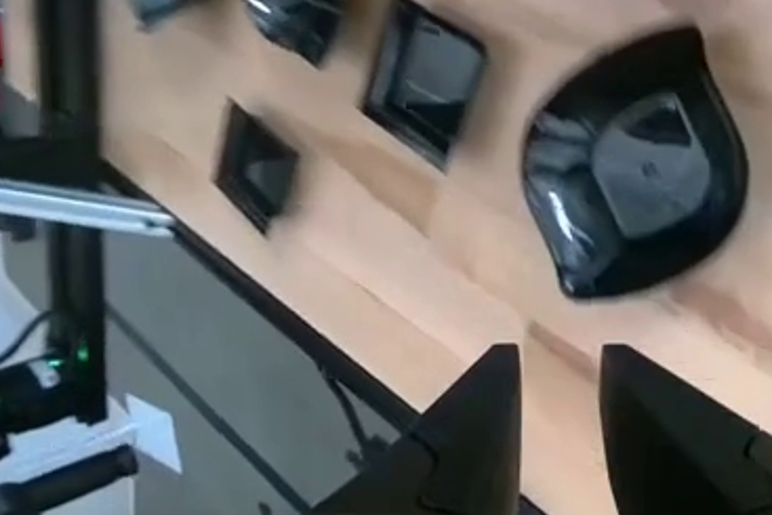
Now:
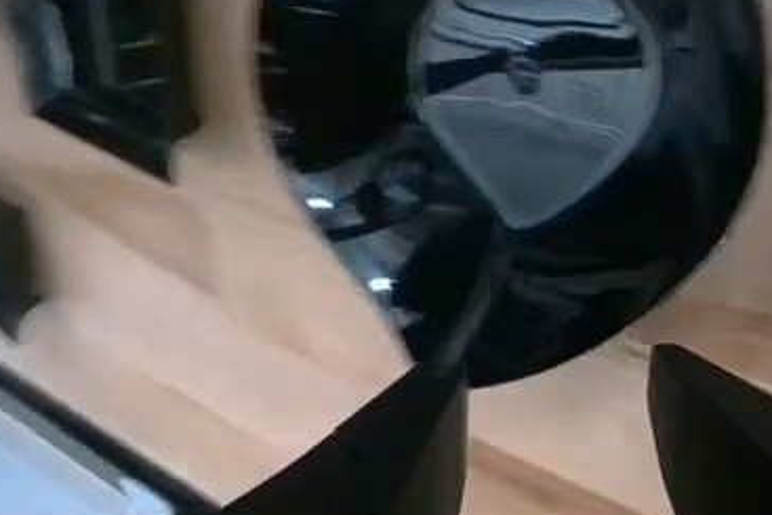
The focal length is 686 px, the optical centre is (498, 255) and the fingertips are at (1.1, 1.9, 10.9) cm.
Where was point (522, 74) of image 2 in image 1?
[648, 167]
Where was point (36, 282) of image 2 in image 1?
[288, 200]
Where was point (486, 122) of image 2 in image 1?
[625, 186]
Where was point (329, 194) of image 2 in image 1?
[542, 205]
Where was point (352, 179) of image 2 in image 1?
[556, 200]
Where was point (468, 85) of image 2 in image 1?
[621, 168]
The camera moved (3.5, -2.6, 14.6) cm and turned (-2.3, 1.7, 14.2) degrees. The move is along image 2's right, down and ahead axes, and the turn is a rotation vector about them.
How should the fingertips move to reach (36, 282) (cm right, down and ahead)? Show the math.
In image 1: (288, 200)
Lens distortion: small
Corrected for the turn = (288, 200) rotated by (2.3, -1.7, -14.2) degrees = (255, 228)
Shift in x = 255 − 36 = 219 px
Pixels from centre = 255 − 498 = -243 px
Depth = (focal length × move right − pixels from centre × move ahead) ÷ shift = (686 × 3.5 − (-243) × 14.6) ÷ 219 = (2401 − (-3547.8)) ÷ 219 = 5948.8 ÷ 219 = 27.2 cm
Right of the camera ≈ -18.6 cm
Down from the camera ≈ 1.1 cm
Offset = (right, down, depth) − fingertips = (-18.6, 1.1, 27.2) − (1.1, 1.9, 10.9) = (-19.7, -0.8, 16.3) cm
Would the fingertips close on that exact spot? no
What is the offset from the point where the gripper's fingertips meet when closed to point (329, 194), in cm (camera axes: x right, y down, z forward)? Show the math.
In image 1: (542, 205)
Lens distortion: small
Corrected for the turn = (542, 205) rotated by (2.3, -1.7, -14.2) degrees = (505, 171)
Shift in x = 505 − 329 = 176 px
Pixels from centre = 505 − 498 = 7 px
Depth = (focal length × move right − pixels from centre × move ahead) ÷ shift = (686 × 3.5 − 7 × 14.6) ÷ 176 = (2401 − 102.2) ÷ 176 = 2298.8 ÷ 176 = 13.1 cm
Right of the camera = (x − centre x) × depth ÷ focal length = (329 − 498) × 13.1 ÷ 686 = -3.2 cm
Down from the camera = (y − centre y) × depth ÷ focal length = (194 − 255) × 13.1 ÷ 686 = -1.2 cm
Offset = (right, down, depth) − fingertips = (-3.2, -1.2, 13.1) − (1.1, 1.9, 10.9) = (-4.3, -3.1, 2.2) cm
Would the fingertips close on that exact spot? no
